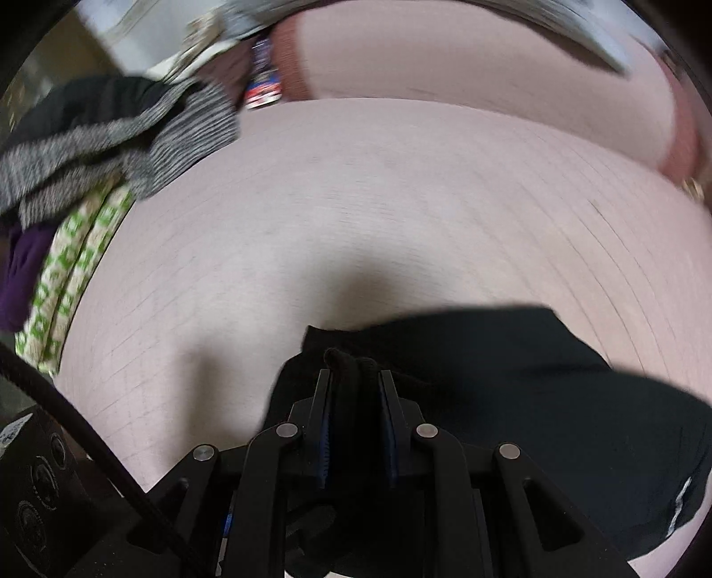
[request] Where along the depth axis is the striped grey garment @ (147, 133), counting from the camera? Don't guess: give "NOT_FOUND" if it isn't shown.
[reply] 0.333 m
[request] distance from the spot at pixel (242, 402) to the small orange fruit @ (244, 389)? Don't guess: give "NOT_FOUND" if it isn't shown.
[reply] NOT_FOUND
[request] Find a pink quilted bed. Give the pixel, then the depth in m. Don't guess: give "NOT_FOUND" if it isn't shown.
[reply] (401, 213), 0.218 m
